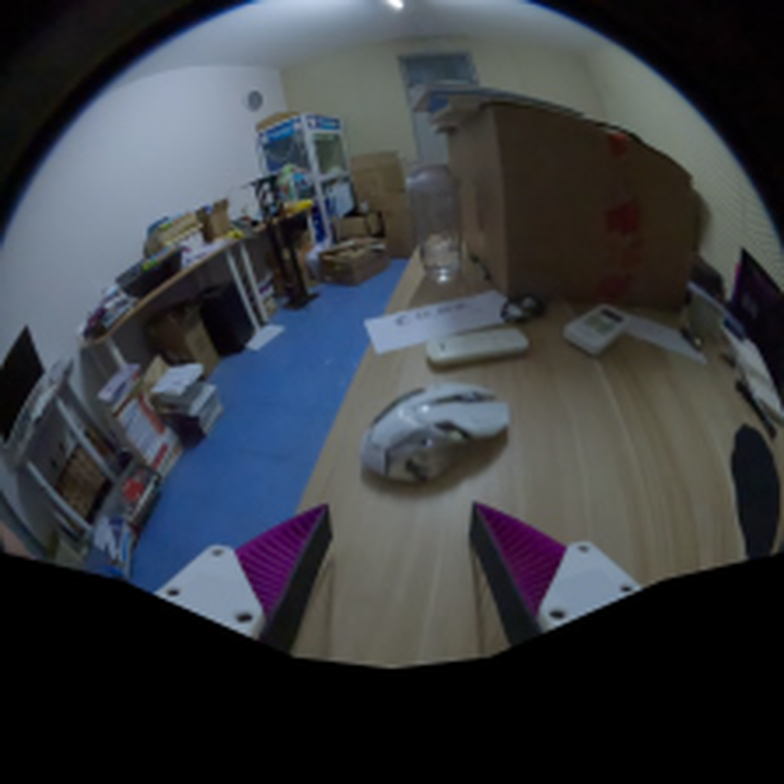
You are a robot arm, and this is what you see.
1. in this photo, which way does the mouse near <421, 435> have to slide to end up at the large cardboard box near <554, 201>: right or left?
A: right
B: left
A: right
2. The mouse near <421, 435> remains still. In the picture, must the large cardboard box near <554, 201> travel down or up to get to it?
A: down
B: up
A: down
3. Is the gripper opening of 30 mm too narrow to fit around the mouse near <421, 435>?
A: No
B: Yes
B: Yes
